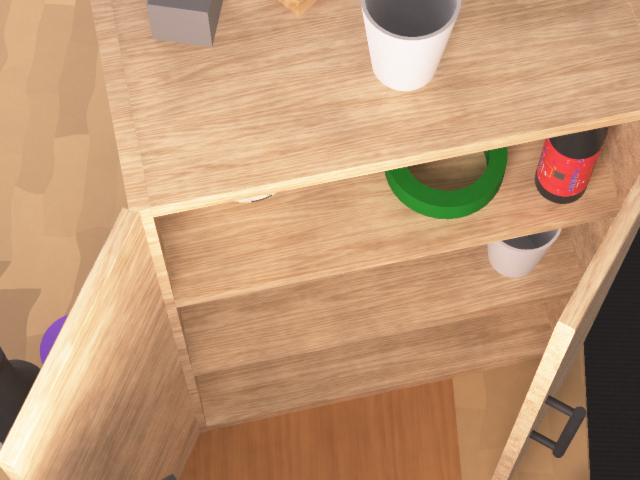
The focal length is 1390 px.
viewer distance to the cup near (403, 53):
100 cm.
the spot at (495, 433) distance from the cup near (403, 53):
64 cm.
farther one between the spot at (298, 202) and the spot at (218, 408):
The spot at (218, 408).
the spot at (102, 79) depth from viewpoint:
172 cm.
the spot at (390, 360) observed depth:
154 cm.
depth of the spot at (495, 433):
153 cm.
distance the spot at (285, 44) to the spot at (298, 202):
19 cm.
the spot at (285, 44) depth:
108 cm.
